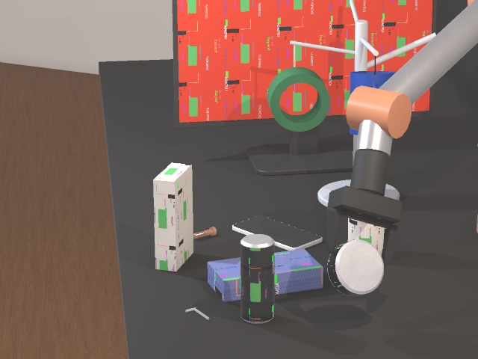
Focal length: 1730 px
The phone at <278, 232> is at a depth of 3.1 meters.
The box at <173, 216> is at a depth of 2.9 meters.
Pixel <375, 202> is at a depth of 2.7 meters.
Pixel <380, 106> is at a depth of 2.7 meters.
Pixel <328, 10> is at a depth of 3.4 meters.
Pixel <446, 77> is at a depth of 4.0 meters.
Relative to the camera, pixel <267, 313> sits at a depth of 2.7 meters.
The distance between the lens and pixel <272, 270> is 2.7 meters.
